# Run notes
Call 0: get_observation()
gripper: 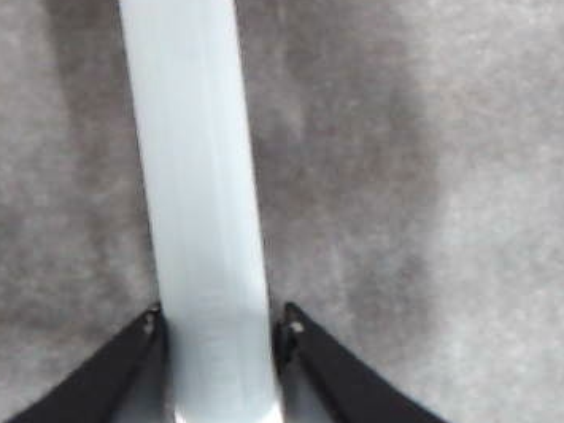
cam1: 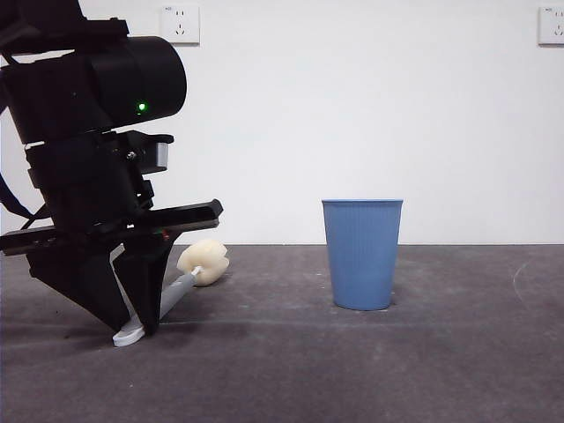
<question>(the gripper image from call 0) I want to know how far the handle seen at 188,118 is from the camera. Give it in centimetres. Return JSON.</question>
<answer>{"result_cm": 11.2}</answer>
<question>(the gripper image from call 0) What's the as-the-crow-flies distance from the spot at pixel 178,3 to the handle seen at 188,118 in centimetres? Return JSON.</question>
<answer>{"result_cm": 1.8}</answer>
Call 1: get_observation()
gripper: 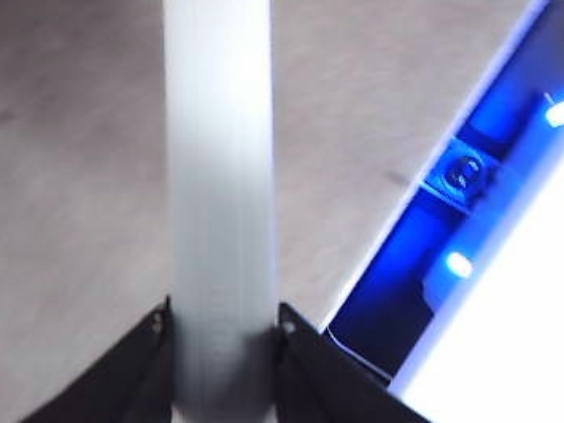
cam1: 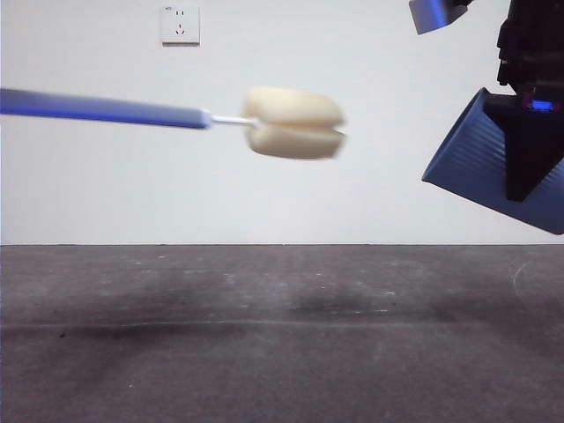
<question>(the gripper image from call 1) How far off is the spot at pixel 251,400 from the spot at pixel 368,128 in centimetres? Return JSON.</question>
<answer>{"result_cm": 18.2}</answer>
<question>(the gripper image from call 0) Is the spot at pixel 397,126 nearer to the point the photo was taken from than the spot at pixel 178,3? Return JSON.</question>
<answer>{"result": false}</answer>
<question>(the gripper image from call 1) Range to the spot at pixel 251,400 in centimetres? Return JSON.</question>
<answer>{"result_cm": 11.8}</answer>
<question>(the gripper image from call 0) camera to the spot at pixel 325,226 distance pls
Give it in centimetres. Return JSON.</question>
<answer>{"result_cm": 13.9}</answer>
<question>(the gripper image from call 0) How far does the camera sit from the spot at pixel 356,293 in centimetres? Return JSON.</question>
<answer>{"result_cm": 14.1}</answer>
